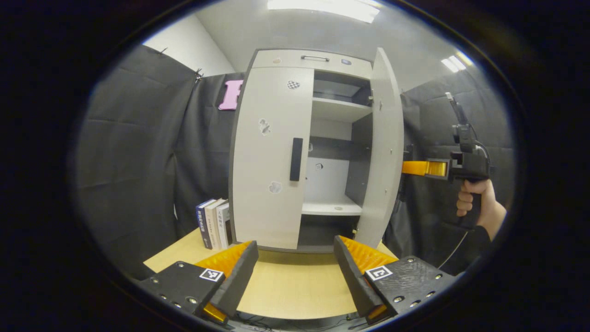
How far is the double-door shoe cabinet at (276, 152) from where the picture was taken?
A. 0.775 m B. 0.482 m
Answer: B.
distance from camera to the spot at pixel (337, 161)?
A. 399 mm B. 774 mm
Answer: B.
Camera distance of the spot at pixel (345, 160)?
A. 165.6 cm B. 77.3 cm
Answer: B.
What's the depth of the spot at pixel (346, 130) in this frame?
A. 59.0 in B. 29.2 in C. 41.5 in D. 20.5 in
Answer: B.
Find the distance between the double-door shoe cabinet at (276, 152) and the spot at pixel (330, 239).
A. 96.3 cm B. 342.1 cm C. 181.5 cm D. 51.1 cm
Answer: D.
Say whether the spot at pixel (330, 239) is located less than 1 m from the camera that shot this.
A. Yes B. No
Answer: A.
